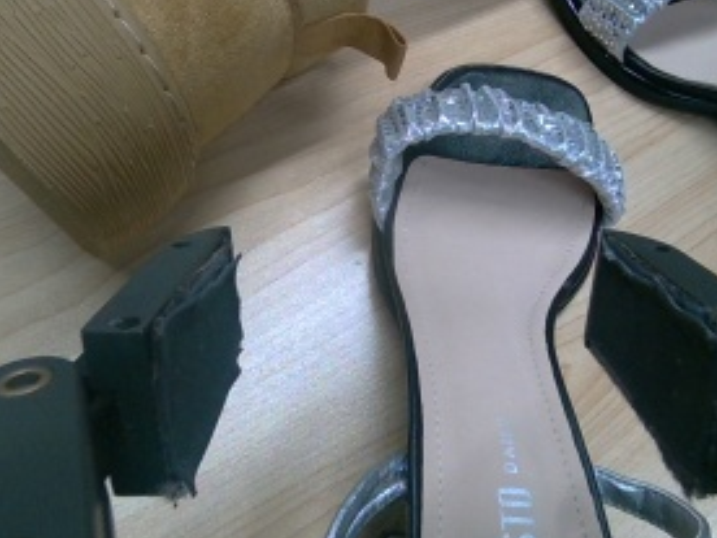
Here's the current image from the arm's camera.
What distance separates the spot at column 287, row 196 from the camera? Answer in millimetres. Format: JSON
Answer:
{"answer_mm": 219}
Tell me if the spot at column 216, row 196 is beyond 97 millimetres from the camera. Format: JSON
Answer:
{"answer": true}
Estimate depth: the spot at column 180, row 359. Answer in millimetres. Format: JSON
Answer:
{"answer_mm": 82}
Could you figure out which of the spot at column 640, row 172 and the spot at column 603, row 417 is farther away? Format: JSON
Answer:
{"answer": "spot at column 640, row 172"}
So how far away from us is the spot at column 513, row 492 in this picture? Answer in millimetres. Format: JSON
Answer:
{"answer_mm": 137}
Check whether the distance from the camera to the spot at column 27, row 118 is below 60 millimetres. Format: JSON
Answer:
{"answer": false}
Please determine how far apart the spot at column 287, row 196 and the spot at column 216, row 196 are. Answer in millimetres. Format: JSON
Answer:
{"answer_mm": 26}
